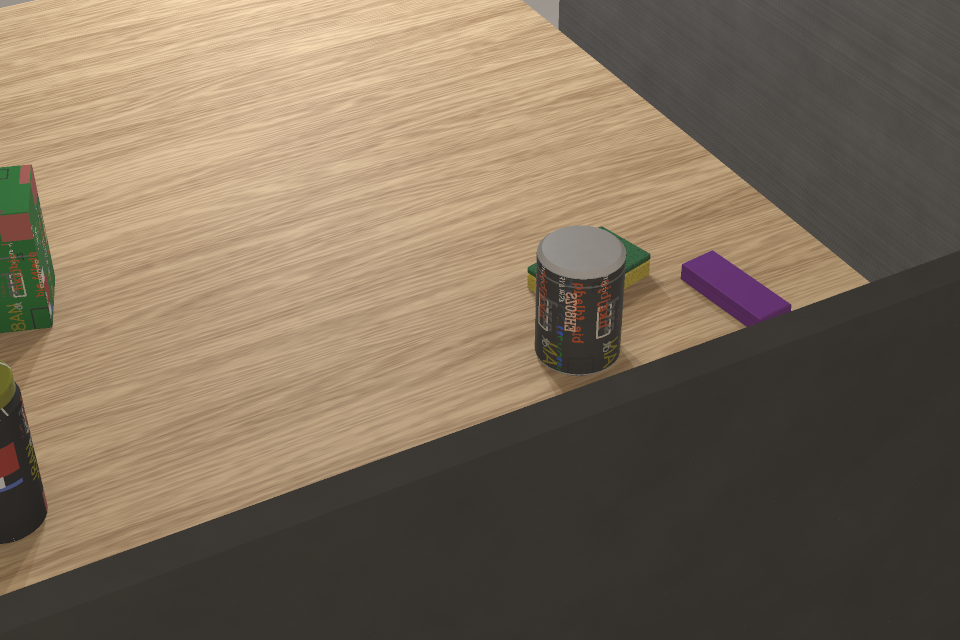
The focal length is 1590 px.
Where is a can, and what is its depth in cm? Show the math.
Location: (579, 300)
Edges: (578, 375), (581, 225)
Span in the image = sqrt((581 - 578)^2 + (375 - 225)^2) = 150 px
True span: about 12.7 cm
Depth = focal length * true span / span in the image = 1590 * 12.7 / 150 = 134.6 cm
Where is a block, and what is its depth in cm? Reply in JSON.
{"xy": [732, 289], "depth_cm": 142.3}
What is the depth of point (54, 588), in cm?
65.4
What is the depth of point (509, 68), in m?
1.782
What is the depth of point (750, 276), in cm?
143.8
